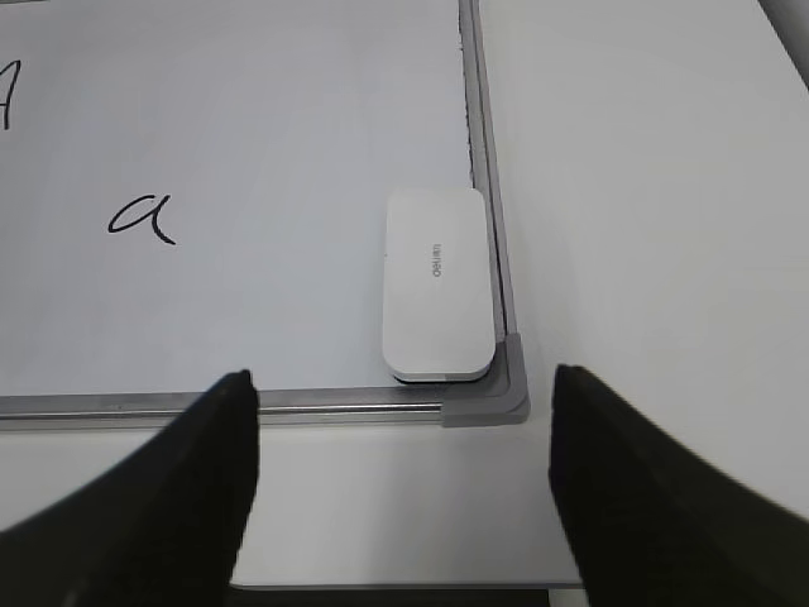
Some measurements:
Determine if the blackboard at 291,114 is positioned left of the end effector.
yes
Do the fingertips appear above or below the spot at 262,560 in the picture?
above
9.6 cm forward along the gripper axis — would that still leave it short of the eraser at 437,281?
yes
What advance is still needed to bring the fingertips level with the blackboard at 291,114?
397 mm
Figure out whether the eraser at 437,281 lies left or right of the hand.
right
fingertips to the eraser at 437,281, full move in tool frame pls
right 25 mm, down 73 mm, forward 221 mm
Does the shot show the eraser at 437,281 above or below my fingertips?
above
